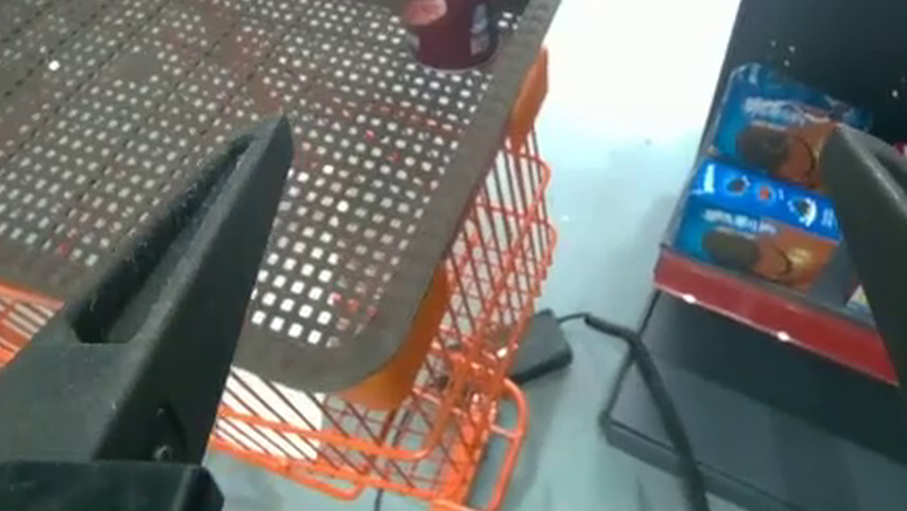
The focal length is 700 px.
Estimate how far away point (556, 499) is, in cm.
99.3
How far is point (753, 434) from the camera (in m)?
0.993
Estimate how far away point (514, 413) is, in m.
1.088
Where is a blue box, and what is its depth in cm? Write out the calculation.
Position in the image: (759, 227)
Opposite edges: (686, 204), (834, 250)
Size in pixels = sqrt((834 - 686)^2 + (250 - 204)^2) = 155 px
Actual size ≈ 14.2 cm
Depth = focal length * actual size / size in pixels = 700 * 14.2 / 155 = 64.1 cm
